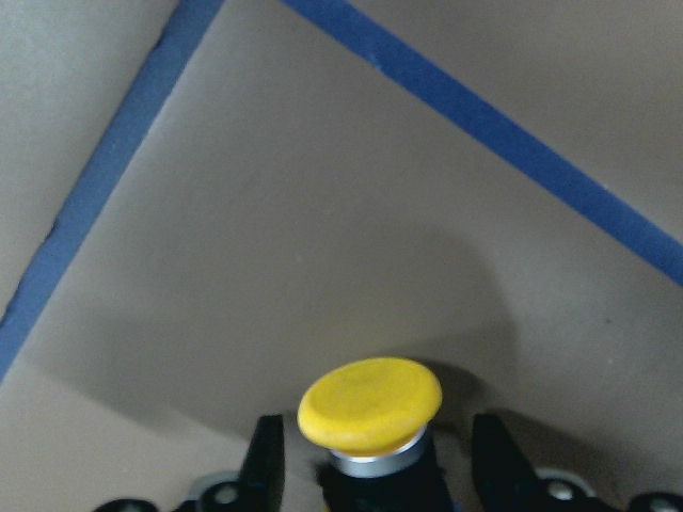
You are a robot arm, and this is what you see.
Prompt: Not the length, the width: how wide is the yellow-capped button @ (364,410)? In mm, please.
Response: Roughly 37 mm

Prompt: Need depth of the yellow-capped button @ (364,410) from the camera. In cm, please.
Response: Roughly 12.8 cm

